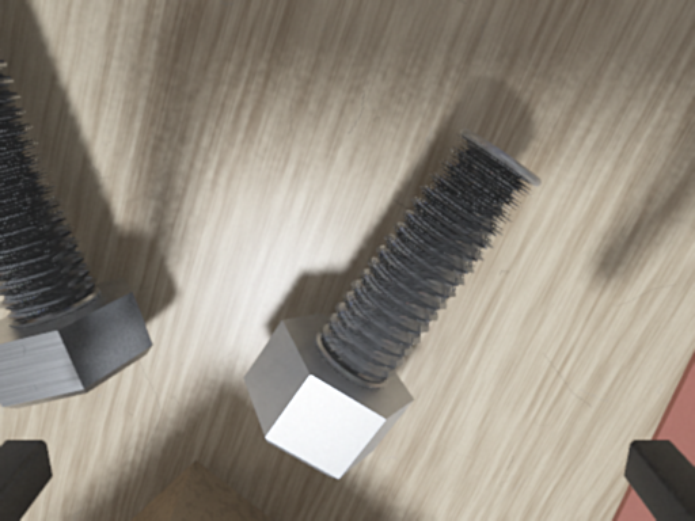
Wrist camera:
fingertip move to the bolt seen at <369, 335>: 6 millimeters right, then 11 millimeters up, then 24 millimeters forward
fingertip move to the spot at pixel <220, 247>: 29 millimeters left, then 23 millimeters up, then 49 millimeters forward
fingertip move to the spot at pixel <378, 319>: 8 millimeters right, then 15 millimeters up, then 24 millimeters forward
fingertip move to the spot at pixel <98, 121>: 55 millimeters left, then 53 millimeters up, then 50 millimeters forward
